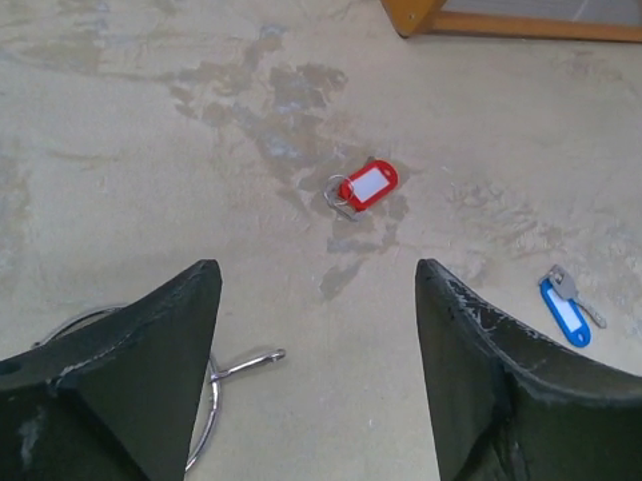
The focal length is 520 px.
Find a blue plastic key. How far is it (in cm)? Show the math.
Location: (566, 311)
Opposite edges: (545, 278), (586, 345)
Span in the image = √((586 - 545)² + (345 - 278)²) = 79 px
Physical span ≈ 4.9 cm
Distance from the camera = focal length · physical span / span in the image = 520 · 4.9 / 79 = 32.3 cm
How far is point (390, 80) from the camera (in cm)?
39.6
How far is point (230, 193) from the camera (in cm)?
29.5
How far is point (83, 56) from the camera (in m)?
0.30
